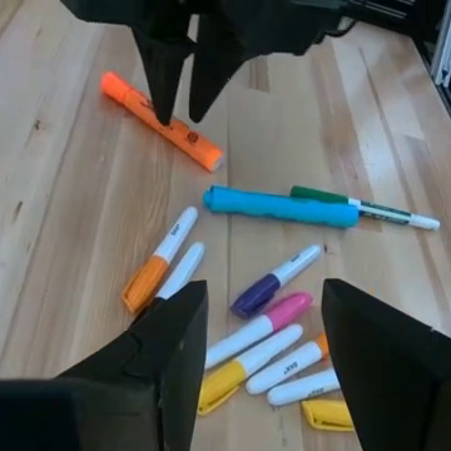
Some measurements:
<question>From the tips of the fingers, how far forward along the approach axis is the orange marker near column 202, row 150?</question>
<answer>Roughly 22 cm.</answer>
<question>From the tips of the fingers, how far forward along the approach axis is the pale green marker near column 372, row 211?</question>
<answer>Roughly 22 cm.</answer>
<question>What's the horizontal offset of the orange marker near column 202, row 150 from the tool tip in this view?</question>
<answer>Looks like 3 cm to the left.</answer>
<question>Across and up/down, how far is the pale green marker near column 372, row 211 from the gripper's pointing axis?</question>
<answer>Shift 11 cm to the right and 4 cm down.</answer>
